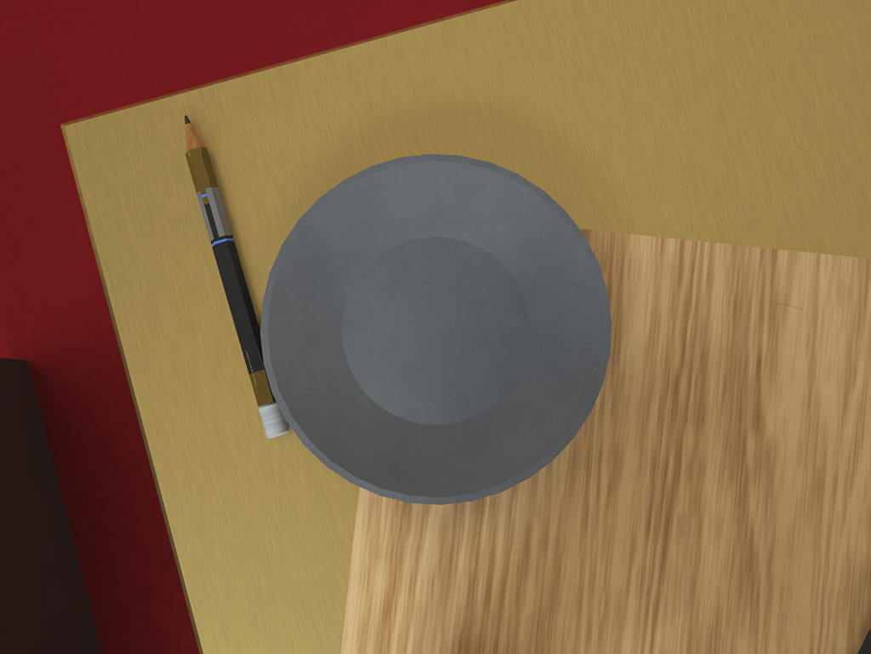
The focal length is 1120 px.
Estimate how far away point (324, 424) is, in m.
0.466
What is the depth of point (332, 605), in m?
0.479
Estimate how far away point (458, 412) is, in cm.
47.9
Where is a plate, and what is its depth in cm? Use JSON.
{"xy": [435, 329], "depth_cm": 48.1}
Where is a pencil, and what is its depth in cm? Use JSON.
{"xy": [232, 279], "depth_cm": 47.8}
